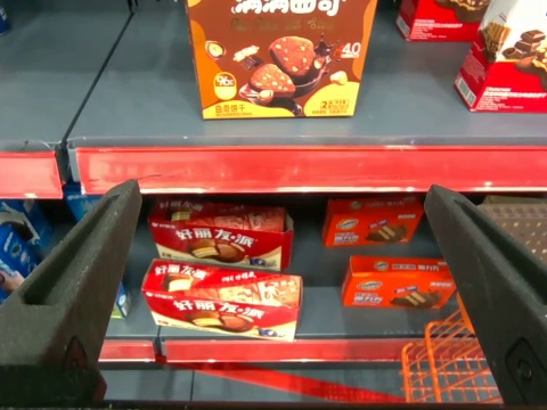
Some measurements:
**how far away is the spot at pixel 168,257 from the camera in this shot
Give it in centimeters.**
Its depth is about 65.4 cm.

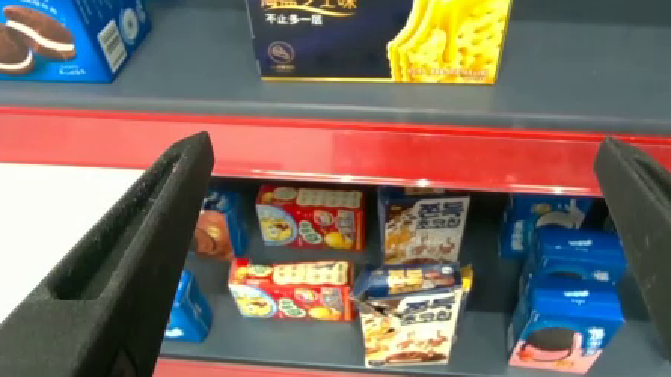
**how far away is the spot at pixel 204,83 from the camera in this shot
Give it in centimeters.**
Its depth is about 33.2 cm.

